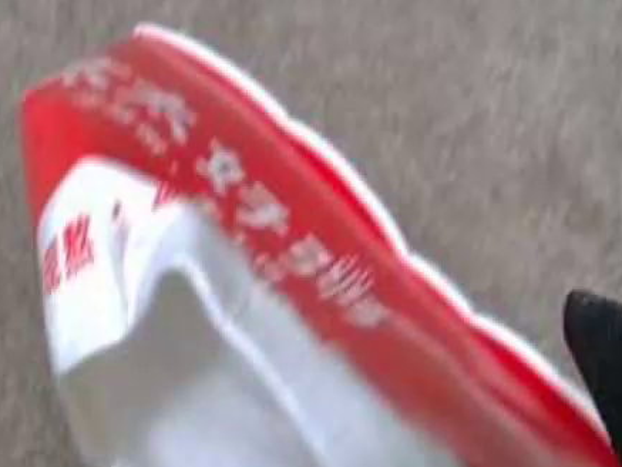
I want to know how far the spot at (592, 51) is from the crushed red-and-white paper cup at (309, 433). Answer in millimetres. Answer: 157 millimeters
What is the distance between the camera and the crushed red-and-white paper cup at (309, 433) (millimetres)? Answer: 114 millimeters
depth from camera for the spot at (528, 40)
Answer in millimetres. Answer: 228 millimeters
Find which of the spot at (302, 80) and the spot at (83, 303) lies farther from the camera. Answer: the spot at (302, 80)
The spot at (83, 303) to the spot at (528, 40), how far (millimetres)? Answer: 161 millimeters
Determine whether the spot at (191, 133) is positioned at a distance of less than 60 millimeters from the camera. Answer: nope
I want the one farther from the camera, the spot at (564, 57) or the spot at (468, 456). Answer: the spot at (564, 57)
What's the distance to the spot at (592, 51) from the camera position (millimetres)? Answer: 230 millimeters
